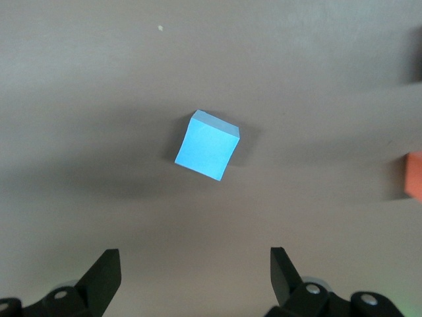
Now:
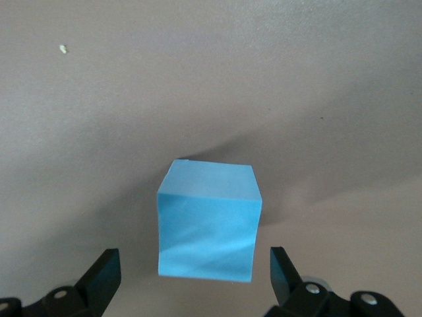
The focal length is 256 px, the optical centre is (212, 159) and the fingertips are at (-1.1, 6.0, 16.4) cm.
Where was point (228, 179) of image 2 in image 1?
[225, 126]
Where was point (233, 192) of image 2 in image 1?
[227, 130]
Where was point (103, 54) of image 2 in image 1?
[181, 36]
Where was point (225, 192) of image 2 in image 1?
[223, 129]
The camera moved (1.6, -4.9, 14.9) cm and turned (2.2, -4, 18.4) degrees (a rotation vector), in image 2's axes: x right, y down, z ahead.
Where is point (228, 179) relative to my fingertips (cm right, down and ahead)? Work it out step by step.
Same point in image 1: (225, 126)
Lens distortion: small
Without the rotation = (225, 126) rotated by (-2.2, 4, -18.4) degrees = (233, 130)
Shift in y = 130 - 179 = -49 px
Pixels from centre = 130 - 159 = -29 px
Depth = (focal length * move down - pixels from centre * move ahead) / shift = (256 * (-4.9) - (-29) * 14.9) / (-49) = (-1254.4 - (-432.1)) / (-49) = -822.3 / (-49) = 16.8 cm
Right of the camera = (x - centre x) * depth / focal length = (228 - 212) * 16.8 / 256 = 1.1 cm
Down from the camera = (y - centre y) * depth / focal length = (179 - 159) * 16.8 / 256 = 1.3 cm
From the fingertips = (right, down, depth) - fingertips = (1.1, 1.3, 16.8) - (-1.1, 6.0, 16.4) = (2.2, -4.7, 0.4) cm
Between the fingers? no
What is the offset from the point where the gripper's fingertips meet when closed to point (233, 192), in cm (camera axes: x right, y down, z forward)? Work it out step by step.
Same point in image 1: (227, 130)
Lens distortion: small
Without the rotation = (227, 130) rotated by (-2.2, 4, -18.4) degrees = (236, 134)
Shift in y = 134 - 192 = -58 px
Pixels from centre = 134 - 159 = -25 px
Depth = (focal length * move down - pixels from centre * move ahead) / shift = (256 * (-4.9) - (-25) * 14.9) / (-58) = (-1254.4 - (-372.5)) / (-58) = -881.9 / (-58) = 15.2 cm
Right of the camera = (x - centre x) * depth / focal length = (233 - 212) * 15.2 / 256 = 1.2 cm
Down from the camera = (y - centre y) * depth / focal length = (192 - 159) * 15.2 / 256 = 2.0 cm
From the fingertips = (right, down, depth) - fingertips = (1.2, 2.0, 15.2) - (-1.1, 6.0, 16.4) = (2.3, -4.0, -1.2) cm
Between the fingers? no
